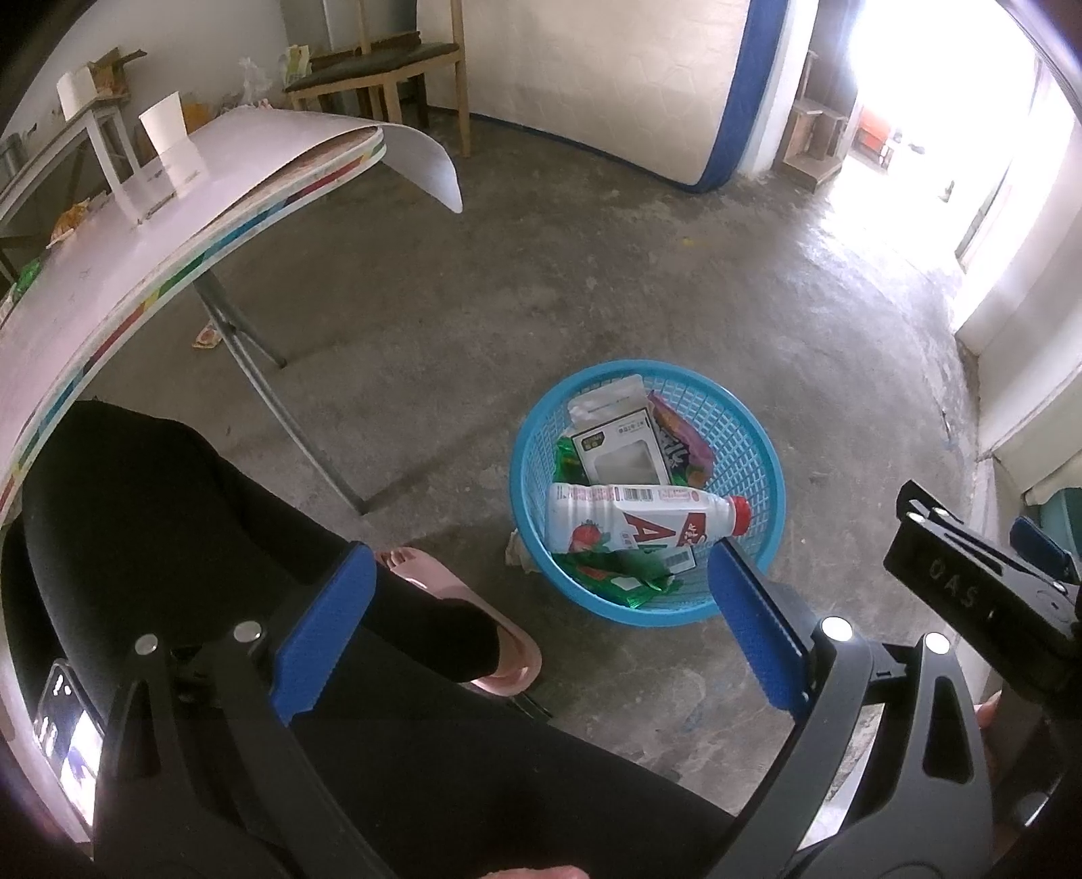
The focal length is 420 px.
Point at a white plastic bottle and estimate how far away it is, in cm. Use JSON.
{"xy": [587, 517], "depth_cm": 36.1}
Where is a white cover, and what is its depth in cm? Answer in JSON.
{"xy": [663, 111], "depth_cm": 87.9}
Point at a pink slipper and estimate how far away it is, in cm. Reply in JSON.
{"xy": [520, 654], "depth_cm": 46.4}
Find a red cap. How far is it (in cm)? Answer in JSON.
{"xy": [742, 508], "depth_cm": 38.0}
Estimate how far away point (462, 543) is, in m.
0.577
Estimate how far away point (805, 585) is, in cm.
52.1
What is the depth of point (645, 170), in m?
1.088
